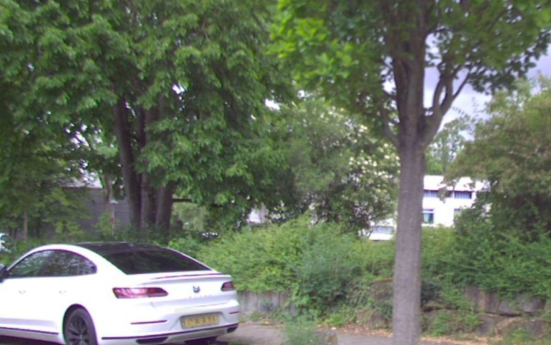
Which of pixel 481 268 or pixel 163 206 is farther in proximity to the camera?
pixel 163 206

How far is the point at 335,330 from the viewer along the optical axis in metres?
9.80

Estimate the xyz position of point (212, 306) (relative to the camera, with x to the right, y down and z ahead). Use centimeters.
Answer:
(-73, 155, 806)

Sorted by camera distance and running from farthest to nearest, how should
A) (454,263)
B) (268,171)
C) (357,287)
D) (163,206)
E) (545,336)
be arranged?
(163,206), (268,171), (357,287), (454,263), (545,336)

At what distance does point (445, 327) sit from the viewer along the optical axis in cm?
869

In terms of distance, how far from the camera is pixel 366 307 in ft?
32.6

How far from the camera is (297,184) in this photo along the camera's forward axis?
533 inches

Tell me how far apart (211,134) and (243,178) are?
1.06 metres

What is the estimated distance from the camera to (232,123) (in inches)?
596

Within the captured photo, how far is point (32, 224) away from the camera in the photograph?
184ft

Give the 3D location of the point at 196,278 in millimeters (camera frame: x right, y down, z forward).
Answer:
(-904, 1217, 8032)

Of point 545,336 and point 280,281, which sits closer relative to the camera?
point 545,336

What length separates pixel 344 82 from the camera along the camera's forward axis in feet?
17.2

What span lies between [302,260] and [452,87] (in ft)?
19.5

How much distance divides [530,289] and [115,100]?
26.7 ft

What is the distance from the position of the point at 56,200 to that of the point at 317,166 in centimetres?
4253

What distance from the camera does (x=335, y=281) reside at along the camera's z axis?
1041 centimetres

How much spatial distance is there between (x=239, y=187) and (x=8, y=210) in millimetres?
7794

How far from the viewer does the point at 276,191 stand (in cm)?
1822

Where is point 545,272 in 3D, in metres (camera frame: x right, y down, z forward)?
(3.44, 1.23, 7.95)

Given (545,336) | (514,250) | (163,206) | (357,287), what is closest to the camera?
(545,336)

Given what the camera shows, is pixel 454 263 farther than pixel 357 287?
No

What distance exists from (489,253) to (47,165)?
1806 centimetres
